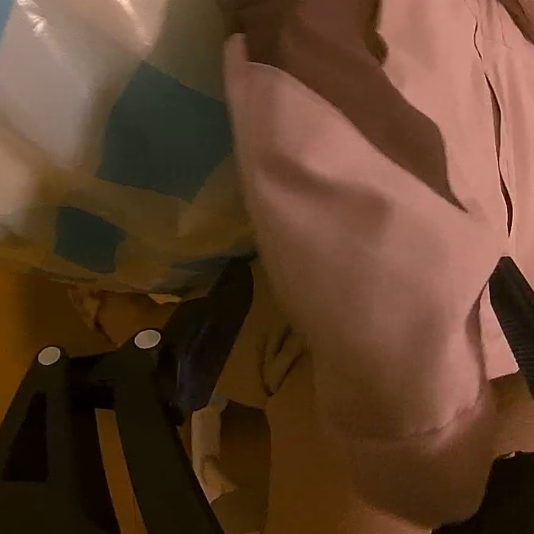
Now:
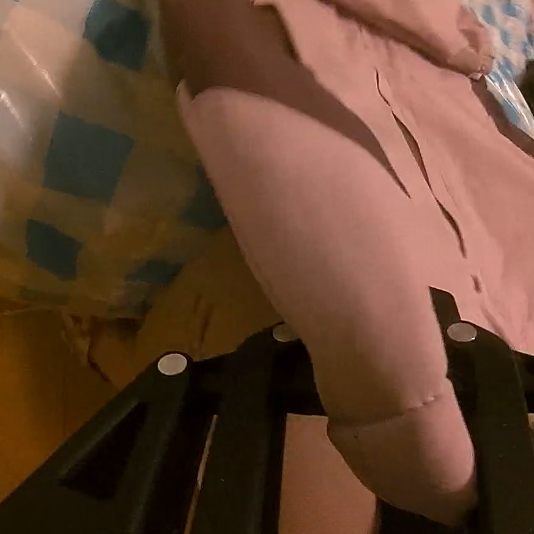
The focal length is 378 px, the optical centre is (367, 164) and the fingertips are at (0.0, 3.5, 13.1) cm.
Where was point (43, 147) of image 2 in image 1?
[105, 118]
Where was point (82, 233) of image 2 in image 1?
[140, 229]
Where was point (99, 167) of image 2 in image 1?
[186, 149]
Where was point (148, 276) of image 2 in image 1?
[199, 266]
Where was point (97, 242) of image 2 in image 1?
[161, 240]
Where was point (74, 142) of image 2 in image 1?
[156, 111]
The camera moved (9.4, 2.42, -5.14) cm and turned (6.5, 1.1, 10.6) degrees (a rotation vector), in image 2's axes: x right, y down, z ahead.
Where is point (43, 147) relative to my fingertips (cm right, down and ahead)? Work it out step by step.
Match in image 1: (105, 118)
Lens distortion: too large to triangulate
Estimated depth ≈ 16.1 cm
Right of the camera ≈ -19.2 cm
Down from the camera ≈ -1.0 cm
From the fingertips = (right, down, depth) - fingertips = (-19.2, -1.0, 16.1) - (0.0, 3.5, 13.1) = (-19.2, -4.5, 3.0) cm
Would the fingertips close on that exact spot? no
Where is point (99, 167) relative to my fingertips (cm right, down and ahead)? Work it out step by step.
Match in image 1: (186, 149)
Lens distortion: too large to triangulate
Estimated depth ≈ 19.8 cm
Right of the camera ≈ -17.3 cm
Down from the camera ≈ 0.2 cm
From the fingertips = (right, down, depth) - fingertips = (-17.3, 0.2, 19.8) - (0.0, 3.5, 13.1) = (-17.3, -3.3, 6.7) cm
Would the fingertips close on that exact spot? no
